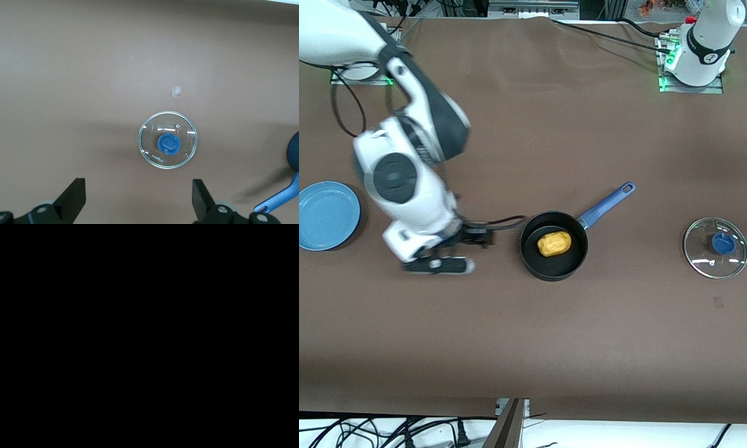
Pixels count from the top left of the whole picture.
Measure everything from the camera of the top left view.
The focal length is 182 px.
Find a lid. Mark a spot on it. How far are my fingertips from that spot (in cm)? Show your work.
Where the fingertips would meet: pixel (139, 182), depth ≈ 16.4 cm
Lid: pixel (168, 145), depth ≈ 47.7 cm
Forward = object depth - fingertip depth = 47.7 - 16.4 = 31.3 cm
Right of the fingertips ≈ 5.6 cm
Down from the fingertips ≈ 2.2 cm
Distance = sqrt(forward^2 + right^2 + down^2) = sqrt(31.3^2 + 5.6^2 + 2.2^2) = 31.9 cm
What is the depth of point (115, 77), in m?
0.51
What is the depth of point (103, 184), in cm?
54.6
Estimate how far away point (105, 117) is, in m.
0.53
